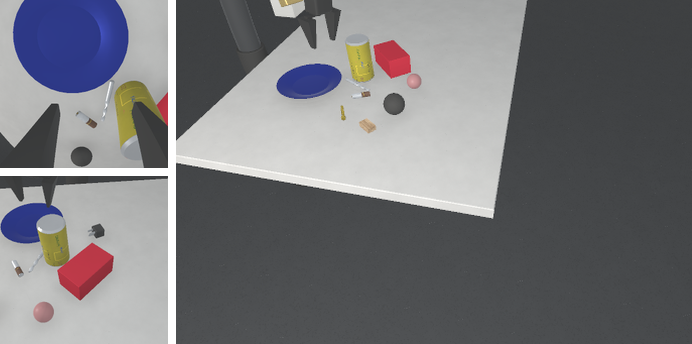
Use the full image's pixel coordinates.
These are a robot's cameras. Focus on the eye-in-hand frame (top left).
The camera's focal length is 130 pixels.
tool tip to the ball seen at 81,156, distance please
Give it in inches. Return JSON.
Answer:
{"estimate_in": 9.5}
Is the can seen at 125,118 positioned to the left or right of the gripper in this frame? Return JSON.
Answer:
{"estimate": "right"}
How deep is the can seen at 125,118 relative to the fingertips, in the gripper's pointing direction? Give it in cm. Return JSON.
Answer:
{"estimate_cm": 2.8}
